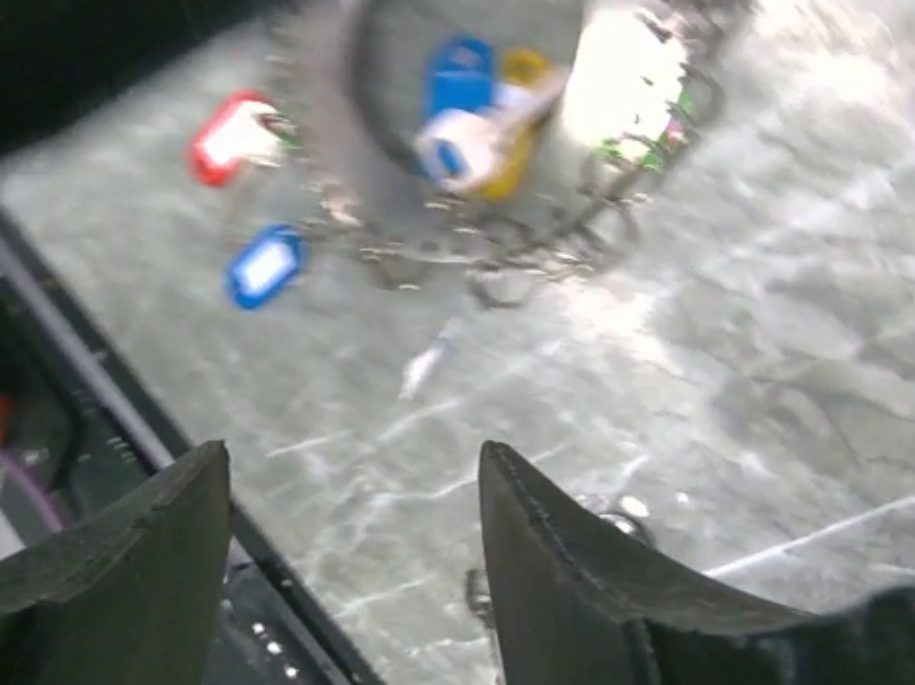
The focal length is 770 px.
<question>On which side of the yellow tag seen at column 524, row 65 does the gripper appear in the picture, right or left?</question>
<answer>Left.</answer>
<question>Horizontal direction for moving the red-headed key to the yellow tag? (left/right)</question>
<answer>Right.</answer>
